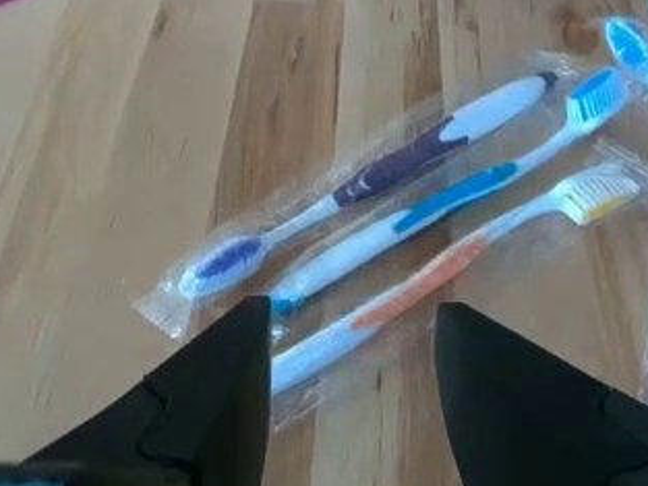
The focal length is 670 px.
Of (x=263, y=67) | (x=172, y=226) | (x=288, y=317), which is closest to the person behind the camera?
(x=288, y=317)

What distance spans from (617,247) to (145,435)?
0.217 m

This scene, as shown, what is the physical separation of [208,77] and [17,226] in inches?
4.01

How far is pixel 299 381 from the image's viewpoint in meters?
0.207

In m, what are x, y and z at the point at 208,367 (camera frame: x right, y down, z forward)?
(-0.014, 0.015, 0.080)

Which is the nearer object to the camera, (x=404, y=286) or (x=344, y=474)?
(x=344, y=474)

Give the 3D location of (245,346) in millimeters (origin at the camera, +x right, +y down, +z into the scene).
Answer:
(-10, 13, 87)

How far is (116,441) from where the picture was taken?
63 millimetres

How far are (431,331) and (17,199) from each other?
15.8cm

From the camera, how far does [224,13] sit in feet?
1.019

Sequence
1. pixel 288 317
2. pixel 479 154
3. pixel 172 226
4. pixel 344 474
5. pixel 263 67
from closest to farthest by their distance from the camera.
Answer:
pixel 344 474, pixel 288 317, pixel 172 226, pixel 479 154, pixel 263 67

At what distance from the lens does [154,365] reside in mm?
210

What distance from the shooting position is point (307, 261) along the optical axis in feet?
0.756

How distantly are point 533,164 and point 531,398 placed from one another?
201mm

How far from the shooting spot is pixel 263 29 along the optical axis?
30.5 cm

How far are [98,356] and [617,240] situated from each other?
0.184m

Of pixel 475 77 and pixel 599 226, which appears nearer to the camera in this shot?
pixel 599 226

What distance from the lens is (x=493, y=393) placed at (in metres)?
0.083

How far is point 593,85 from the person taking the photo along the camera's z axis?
287 millimetres

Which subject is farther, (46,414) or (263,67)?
(263,67)

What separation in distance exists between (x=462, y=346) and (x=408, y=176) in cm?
16.7

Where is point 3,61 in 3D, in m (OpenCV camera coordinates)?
(-0.142, -0.081, 0.287)

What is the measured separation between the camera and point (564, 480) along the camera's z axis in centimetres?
6.8
